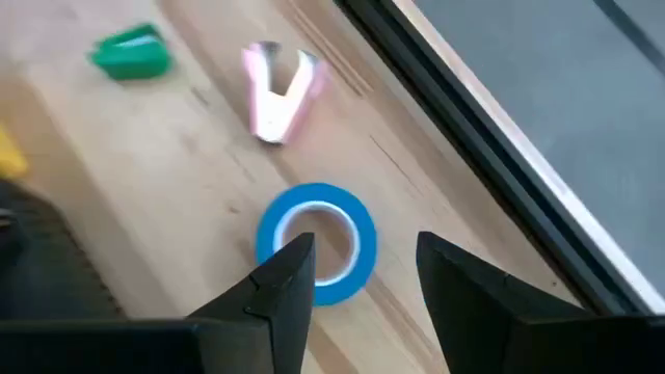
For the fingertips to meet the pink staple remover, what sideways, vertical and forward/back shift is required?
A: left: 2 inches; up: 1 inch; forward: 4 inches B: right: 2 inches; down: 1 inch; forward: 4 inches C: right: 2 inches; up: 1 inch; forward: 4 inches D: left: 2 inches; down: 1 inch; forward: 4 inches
A
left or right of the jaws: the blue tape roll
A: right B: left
B
